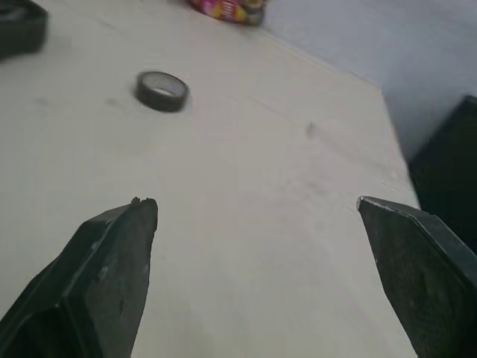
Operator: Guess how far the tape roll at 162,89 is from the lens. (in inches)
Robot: 11.7 inches
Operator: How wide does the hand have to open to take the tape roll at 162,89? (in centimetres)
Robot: 5.1 centimetres
